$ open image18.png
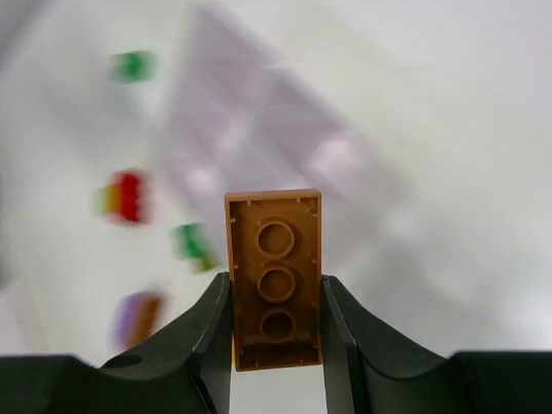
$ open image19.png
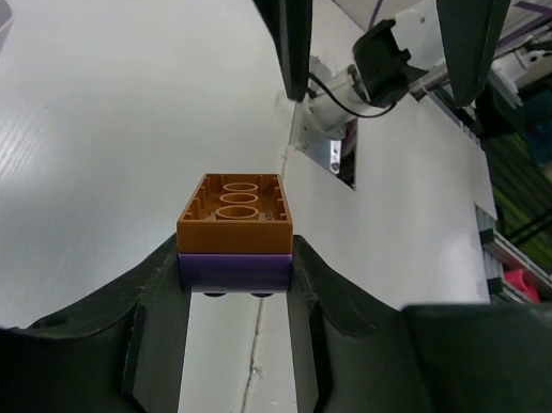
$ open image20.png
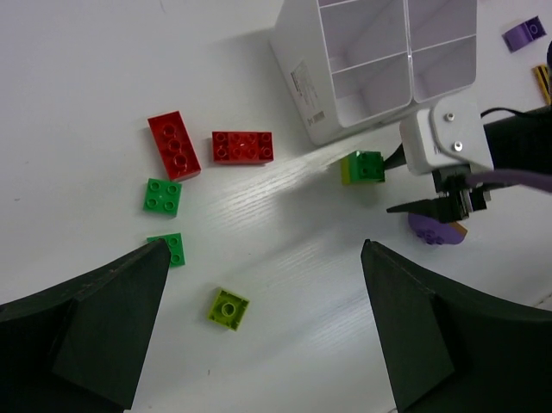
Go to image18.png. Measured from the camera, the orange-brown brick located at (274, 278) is 14cm away.
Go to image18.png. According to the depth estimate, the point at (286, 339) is 14cm from the camera.
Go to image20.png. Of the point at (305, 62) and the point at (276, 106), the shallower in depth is the point at (305, 62).
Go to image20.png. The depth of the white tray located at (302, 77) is 36cm.
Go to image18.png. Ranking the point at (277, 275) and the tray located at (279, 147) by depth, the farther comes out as the tray located at (279, 147).
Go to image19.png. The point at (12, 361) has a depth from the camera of 4cm.
